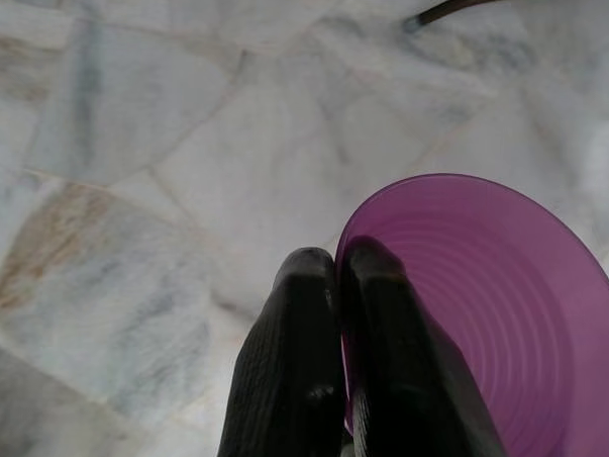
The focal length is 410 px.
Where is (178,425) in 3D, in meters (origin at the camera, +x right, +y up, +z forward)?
(-0.211, -0.329, 0.680)

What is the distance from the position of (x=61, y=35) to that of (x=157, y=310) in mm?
601

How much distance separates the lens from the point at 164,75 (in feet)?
2.66

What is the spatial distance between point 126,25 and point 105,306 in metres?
0.56

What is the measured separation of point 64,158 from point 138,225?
218 mm

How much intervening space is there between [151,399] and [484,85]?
0.82 meters

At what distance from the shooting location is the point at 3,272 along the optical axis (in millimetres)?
757

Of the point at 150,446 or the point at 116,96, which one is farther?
the point at 116,96

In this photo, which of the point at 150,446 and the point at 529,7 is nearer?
the point at 150,446

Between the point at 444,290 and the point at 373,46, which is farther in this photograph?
the point at 373,46

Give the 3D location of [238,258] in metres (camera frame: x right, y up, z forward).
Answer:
(-0.114, -0.053, 0.716)

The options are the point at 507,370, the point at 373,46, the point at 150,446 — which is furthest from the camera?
the point at 373,46

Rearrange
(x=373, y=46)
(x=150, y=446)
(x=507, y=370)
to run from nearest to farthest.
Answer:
(x=507, y=370)
(x=150, y=446)
(x=373, y=46)

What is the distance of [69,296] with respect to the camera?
73.3cm

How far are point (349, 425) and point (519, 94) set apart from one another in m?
0.85

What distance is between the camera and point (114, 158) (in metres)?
0.79

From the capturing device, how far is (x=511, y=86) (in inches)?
30.69

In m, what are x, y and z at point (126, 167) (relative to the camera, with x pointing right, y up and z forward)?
(-0.338, 0.116, 0.783)

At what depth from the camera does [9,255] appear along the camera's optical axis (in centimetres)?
76.3

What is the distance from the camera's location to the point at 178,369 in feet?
2.27

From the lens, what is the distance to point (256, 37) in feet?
2.66

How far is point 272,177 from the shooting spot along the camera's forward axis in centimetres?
74.8

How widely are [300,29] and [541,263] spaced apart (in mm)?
798
